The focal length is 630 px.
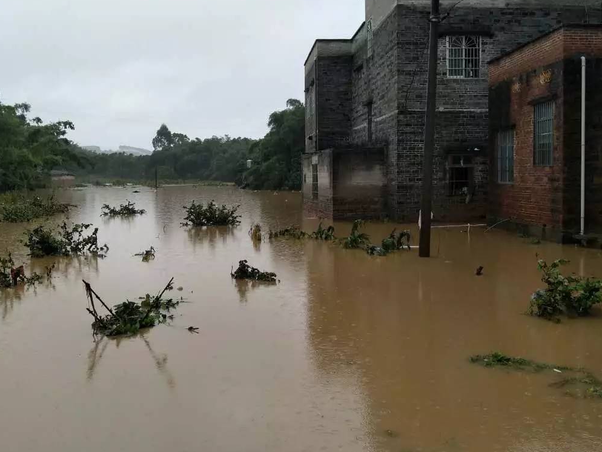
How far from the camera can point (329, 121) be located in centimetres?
2815

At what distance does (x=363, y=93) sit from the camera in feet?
83.1

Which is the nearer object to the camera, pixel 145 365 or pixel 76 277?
pixel 145 365

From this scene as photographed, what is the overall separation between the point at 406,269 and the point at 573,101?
590 cm

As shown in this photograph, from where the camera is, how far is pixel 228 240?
17.0m

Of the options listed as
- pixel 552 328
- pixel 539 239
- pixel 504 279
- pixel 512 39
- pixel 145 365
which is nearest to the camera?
pixel 145 365

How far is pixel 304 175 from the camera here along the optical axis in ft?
88.4

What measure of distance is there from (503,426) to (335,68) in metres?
24.5

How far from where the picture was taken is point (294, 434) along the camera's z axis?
4.53m

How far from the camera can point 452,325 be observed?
7508mm

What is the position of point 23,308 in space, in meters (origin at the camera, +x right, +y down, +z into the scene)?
(-3.79, 1.12, 8.66)

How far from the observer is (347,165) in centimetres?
2072

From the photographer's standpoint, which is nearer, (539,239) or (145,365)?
(145,365)

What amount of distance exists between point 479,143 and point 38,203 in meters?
18.4

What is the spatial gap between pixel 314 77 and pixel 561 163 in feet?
54.1

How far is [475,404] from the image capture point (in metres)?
5.05

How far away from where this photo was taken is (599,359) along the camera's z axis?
611 centimetres

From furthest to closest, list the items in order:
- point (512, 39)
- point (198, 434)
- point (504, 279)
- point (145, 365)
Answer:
1. point (512, 39)
2. point (504, 279)
3. point (145, 365)
4. point (198, 434)

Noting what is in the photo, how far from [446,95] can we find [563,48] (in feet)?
19.3

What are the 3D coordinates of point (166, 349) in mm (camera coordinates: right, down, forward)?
(-1412, 1297, 6656)

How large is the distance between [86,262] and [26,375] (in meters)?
7.39

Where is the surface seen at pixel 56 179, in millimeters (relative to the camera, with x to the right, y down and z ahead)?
(-30781, -5840, 79458)
